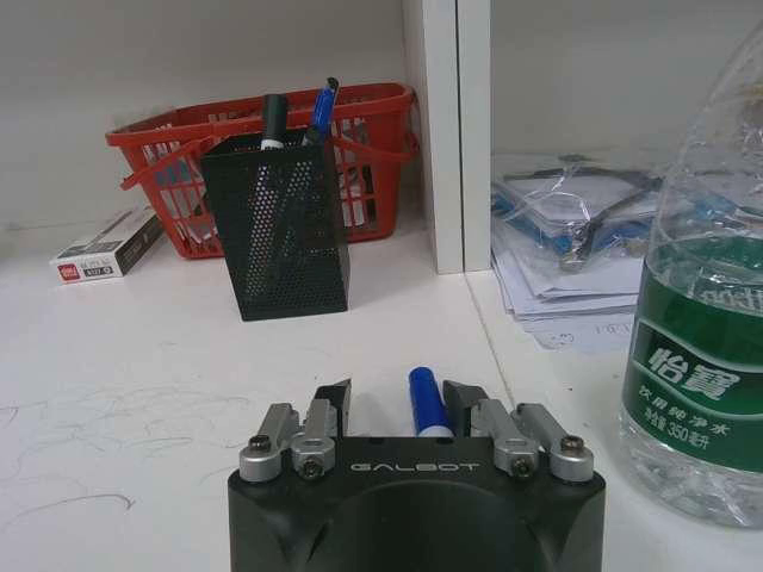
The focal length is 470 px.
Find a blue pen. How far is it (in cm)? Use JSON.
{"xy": [430, 417], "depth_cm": 18.4}
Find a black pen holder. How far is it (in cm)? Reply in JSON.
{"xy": [274, 197], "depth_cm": 27.5}
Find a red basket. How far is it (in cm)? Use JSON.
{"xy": [162, 148], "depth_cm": 35.6}
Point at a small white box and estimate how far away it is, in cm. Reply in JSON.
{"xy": [104, 255], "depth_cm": 39.8}
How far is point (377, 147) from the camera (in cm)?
36.1
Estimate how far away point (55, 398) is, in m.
0.26
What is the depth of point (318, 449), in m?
0.12
